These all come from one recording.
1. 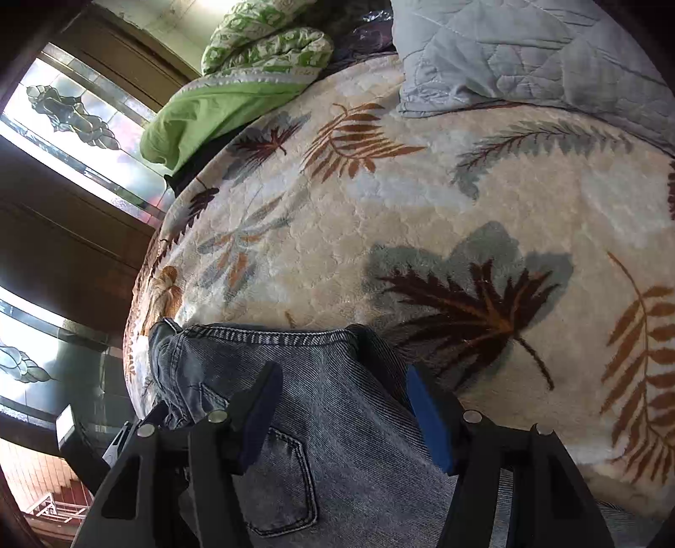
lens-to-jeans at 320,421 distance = 15.6 cm
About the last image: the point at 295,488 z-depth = 14.4 cm
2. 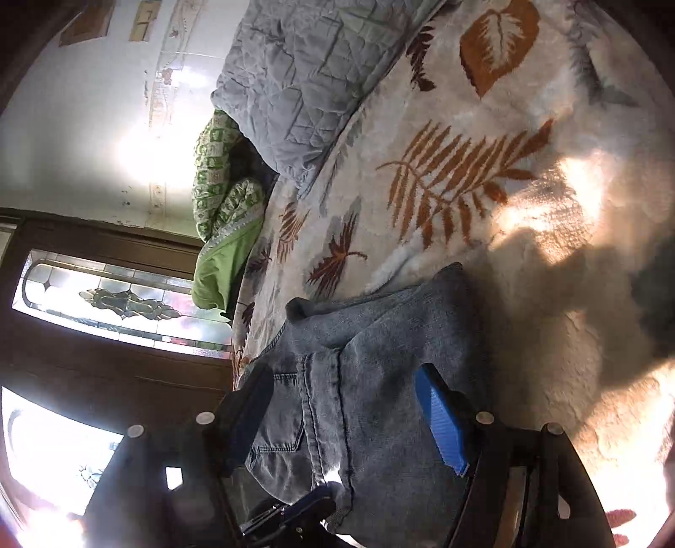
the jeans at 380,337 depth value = 16.7 cm
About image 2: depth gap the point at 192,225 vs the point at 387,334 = 101.2 cm
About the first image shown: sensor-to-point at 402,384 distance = 13.5 cm
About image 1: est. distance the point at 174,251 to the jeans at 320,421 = 39.7 cm
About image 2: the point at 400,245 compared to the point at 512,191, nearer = the point at 512,191
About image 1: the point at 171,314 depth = 31.6 cm
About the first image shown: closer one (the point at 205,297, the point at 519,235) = the point at 519,235
